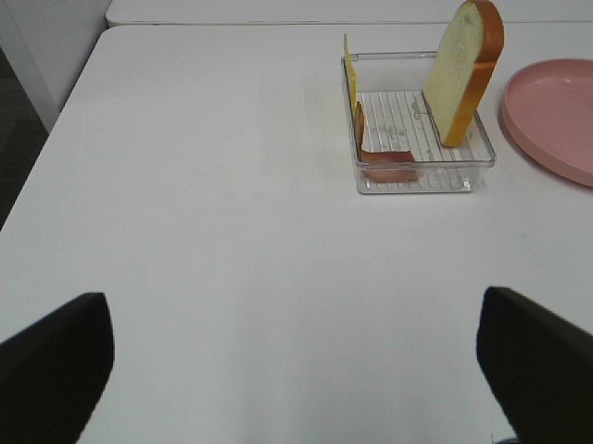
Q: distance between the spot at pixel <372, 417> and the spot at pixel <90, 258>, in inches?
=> approximately 10.9 in
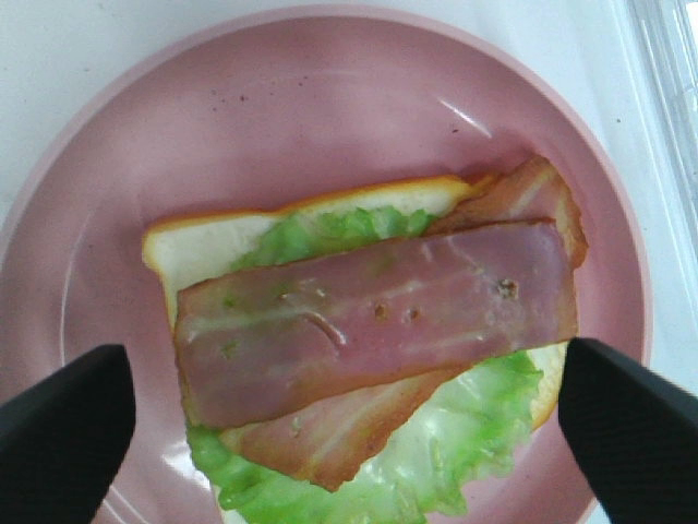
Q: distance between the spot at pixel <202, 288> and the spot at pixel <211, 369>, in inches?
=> approximately 0.9 in
